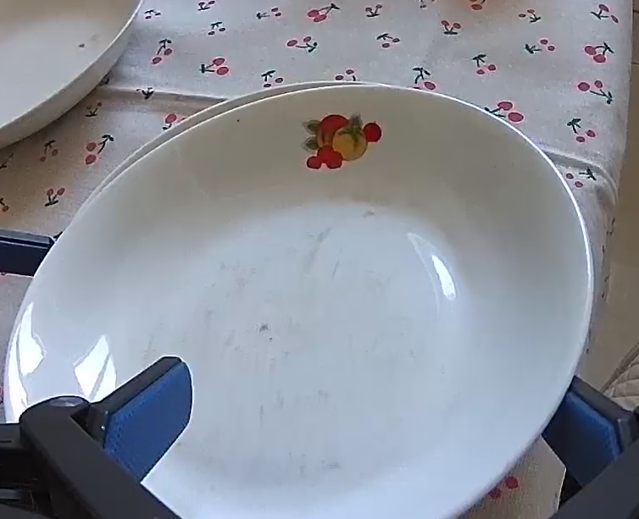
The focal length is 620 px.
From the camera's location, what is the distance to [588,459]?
0.104 metres

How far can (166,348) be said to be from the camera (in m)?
0.191

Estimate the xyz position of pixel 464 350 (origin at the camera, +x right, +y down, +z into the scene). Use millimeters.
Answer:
(36, 23, 156)

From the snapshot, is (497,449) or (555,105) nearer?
(497,449)

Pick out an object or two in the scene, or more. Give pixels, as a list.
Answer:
- bottom plate [216, 107]

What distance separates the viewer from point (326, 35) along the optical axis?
1.048 ft

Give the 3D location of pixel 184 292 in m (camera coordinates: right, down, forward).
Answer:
(-0.044, 0.011, 0.204)

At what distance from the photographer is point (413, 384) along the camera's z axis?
158mm

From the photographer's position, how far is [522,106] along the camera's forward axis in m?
0.267

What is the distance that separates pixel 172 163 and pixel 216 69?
12.1cm

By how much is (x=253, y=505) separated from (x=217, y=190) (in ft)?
0.369

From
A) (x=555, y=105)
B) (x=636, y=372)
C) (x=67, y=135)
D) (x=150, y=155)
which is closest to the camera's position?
(x=150, y=155)

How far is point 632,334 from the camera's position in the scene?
2.459 feet

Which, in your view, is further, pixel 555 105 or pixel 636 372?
pixel 636 372

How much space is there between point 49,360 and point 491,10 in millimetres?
271

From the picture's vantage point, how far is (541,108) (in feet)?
0.863

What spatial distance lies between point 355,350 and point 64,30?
0.314 meters

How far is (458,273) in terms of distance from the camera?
174mm
